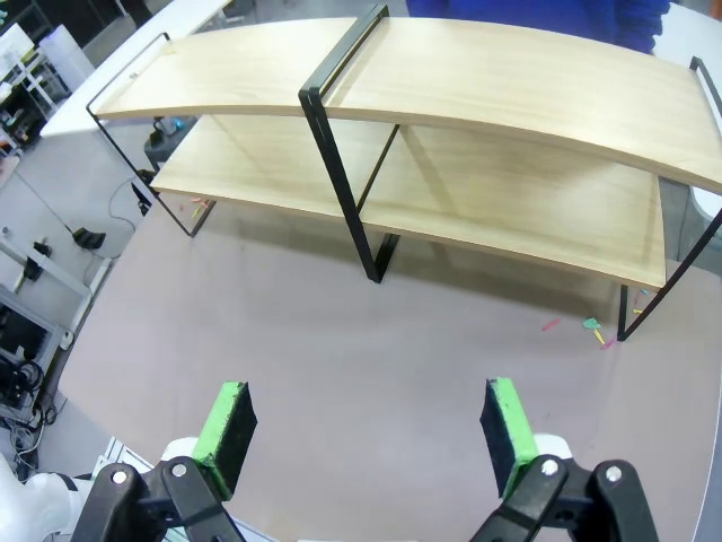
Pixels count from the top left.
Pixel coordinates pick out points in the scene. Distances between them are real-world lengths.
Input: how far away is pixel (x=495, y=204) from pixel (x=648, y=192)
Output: It's about 224 mm.
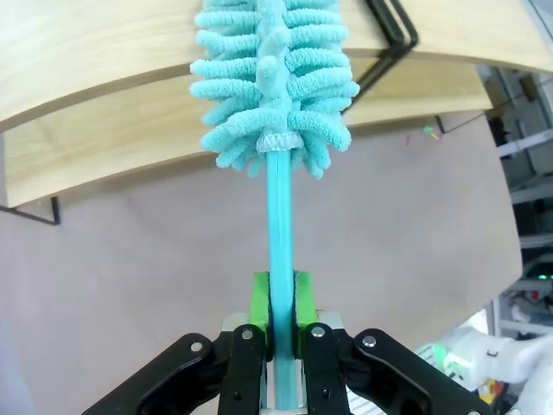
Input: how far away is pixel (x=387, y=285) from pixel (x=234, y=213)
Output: It's about 318 mm.
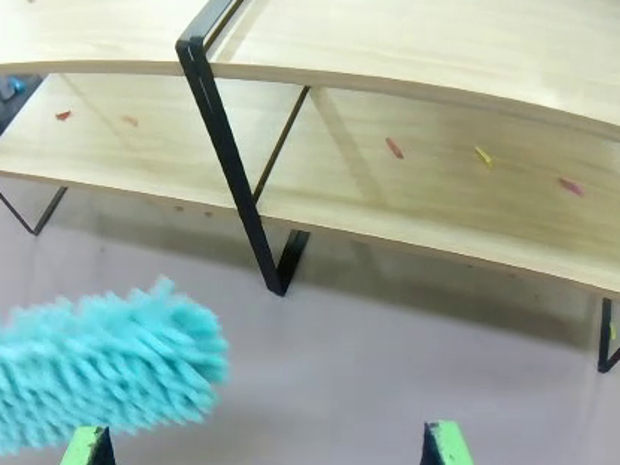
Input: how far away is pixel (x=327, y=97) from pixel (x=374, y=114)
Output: It's about 60 mm.
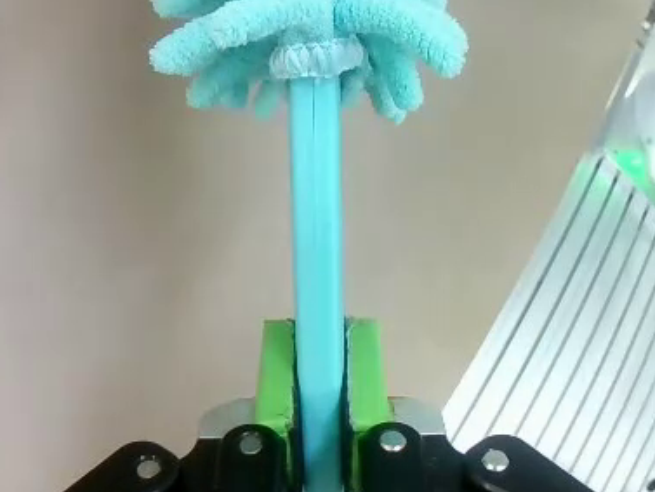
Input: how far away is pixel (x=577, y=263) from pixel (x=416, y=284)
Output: It's about 308 mm.
